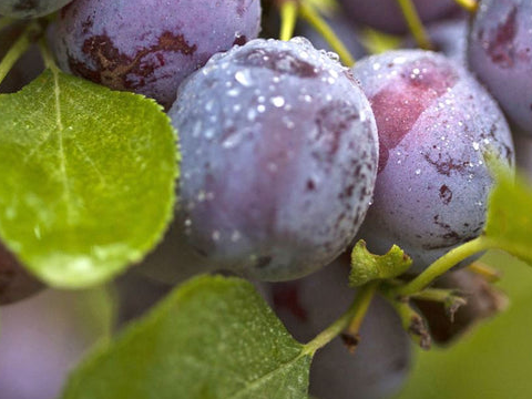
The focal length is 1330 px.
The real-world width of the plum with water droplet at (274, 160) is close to 3.2 centimeters.
